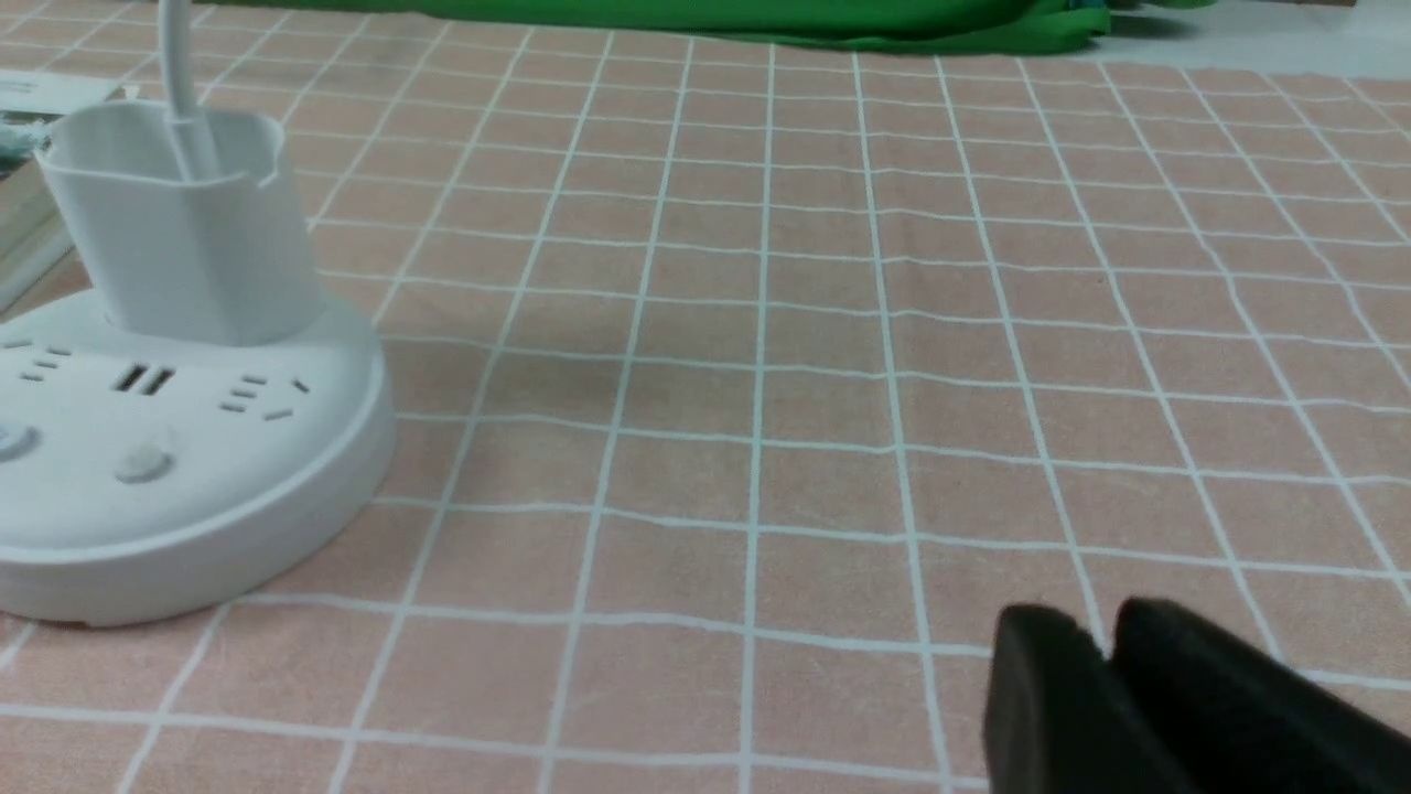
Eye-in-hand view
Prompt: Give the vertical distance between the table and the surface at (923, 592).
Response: 0.0 in

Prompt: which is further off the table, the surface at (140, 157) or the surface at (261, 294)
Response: the surface at (140, 157)

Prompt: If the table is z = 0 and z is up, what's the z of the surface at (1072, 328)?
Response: 0.0 in

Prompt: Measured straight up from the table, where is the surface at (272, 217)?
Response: 2.8 in

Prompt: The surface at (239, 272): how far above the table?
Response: 2.2 in

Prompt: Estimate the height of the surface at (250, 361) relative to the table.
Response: 1.2 in

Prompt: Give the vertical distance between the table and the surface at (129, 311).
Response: 1.6 in

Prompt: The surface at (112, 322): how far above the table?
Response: 1.3 in

